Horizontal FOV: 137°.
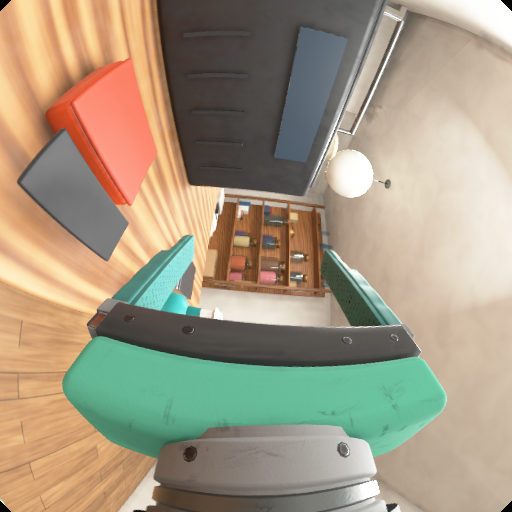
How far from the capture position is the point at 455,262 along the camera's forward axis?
135.2 centimetres

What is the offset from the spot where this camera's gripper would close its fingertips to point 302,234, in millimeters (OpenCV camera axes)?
(1033, -477, 4459)

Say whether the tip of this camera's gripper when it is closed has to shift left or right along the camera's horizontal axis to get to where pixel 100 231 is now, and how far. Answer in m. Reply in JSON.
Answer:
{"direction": "left", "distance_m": 0.178}

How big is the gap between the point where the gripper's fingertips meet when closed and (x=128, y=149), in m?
0.223

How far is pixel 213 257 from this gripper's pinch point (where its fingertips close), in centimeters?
390.7

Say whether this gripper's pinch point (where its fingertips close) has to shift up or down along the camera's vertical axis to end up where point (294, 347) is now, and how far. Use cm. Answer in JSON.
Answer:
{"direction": "down", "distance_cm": 3.4}

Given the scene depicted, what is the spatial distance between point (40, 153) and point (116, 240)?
0.152m

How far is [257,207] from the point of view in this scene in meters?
4.844

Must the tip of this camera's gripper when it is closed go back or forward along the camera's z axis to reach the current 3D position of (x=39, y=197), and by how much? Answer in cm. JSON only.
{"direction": "back", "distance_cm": 10.6}

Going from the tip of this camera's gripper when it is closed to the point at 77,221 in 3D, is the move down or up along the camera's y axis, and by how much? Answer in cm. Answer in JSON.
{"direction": "up", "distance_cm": 3.1}

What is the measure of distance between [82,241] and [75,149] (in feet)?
0.311

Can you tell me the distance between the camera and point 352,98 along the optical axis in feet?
8.390

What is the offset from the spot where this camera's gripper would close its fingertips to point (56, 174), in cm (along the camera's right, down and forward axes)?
(-16.9, -6.5, -9.6)

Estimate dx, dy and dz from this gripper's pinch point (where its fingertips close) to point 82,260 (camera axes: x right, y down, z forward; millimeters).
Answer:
(-246, 9, 22)

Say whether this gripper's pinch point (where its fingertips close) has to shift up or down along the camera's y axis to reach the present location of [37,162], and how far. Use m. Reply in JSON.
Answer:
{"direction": "up", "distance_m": 0.068}

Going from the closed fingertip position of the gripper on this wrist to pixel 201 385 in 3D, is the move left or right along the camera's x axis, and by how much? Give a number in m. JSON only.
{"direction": "left", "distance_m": 0.018}

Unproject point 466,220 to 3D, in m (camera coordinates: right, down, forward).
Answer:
(1.874, -0.316, 1.221)

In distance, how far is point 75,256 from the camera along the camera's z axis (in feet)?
0.702

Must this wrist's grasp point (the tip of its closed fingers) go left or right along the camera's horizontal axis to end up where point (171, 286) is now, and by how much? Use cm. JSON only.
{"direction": "left", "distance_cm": 6.5}

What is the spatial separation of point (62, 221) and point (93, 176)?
0.176ft
